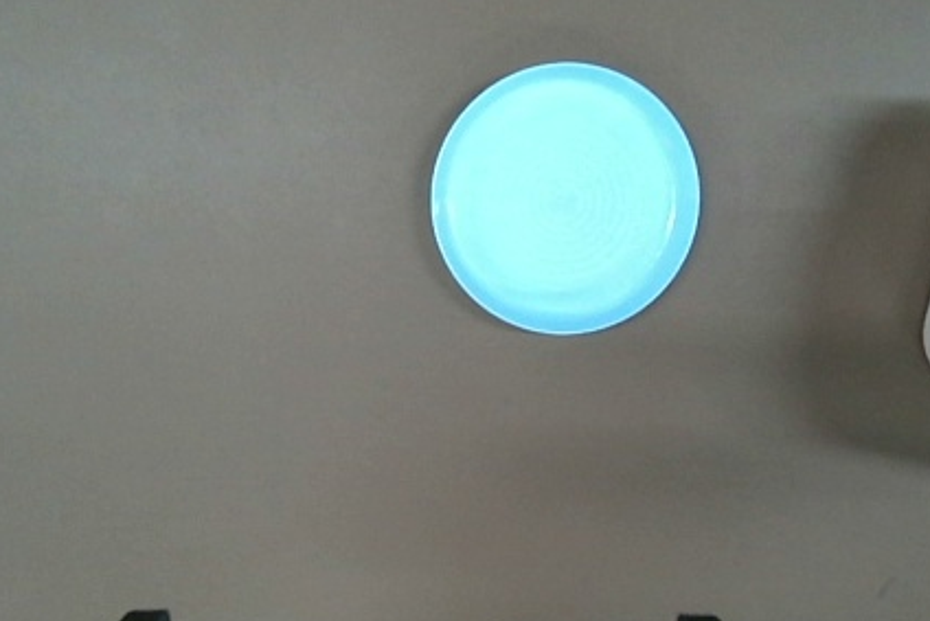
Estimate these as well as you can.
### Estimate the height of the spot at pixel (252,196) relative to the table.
It's 0.0cm up.

